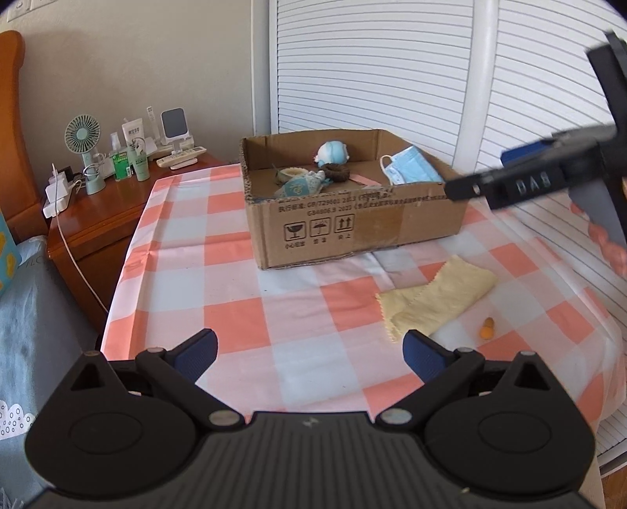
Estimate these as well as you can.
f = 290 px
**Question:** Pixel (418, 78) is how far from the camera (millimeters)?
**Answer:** Approximately 527 mm

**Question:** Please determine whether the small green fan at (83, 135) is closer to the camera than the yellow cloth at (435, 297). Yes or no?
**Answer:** No

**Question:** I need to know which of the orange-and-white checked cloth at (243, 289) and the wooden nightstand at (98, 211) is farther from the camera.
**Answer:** The wooden nightstand

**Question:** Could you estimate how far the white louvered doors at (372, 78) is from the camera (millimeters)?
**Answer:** Approximately 620 mm

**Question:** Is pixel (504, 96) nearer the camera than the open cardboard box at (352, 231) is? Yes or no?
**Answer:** No

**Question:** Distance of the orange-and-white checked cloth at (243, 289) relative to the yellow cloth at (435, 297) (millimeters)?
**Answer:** Approximately 185 mm

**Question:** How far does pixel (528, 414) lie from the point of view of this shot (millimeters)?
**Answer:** Approximately 49 mm

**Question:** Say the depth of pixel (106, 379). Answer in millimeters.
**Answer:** Approximately 64 mm

